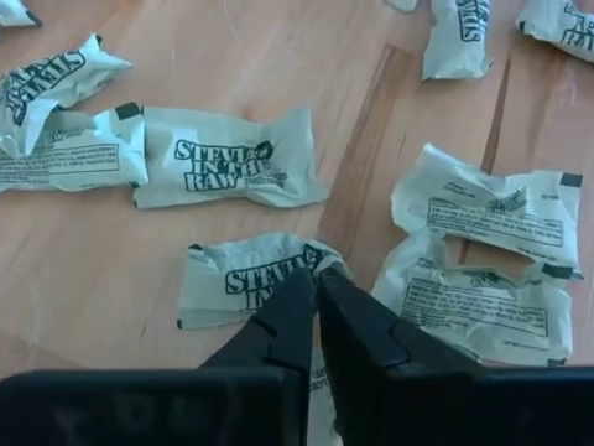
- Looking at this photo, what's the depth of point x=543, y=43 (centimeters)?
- 14.9cm from the camera.
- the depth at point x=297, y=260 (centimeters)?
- About 11.3cm.
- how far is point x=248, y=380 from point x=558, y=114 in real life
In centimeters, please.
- It comes to 15.0cm.
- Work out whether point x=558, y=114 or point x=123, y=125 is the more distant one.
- Point x=558, y=114 is further.
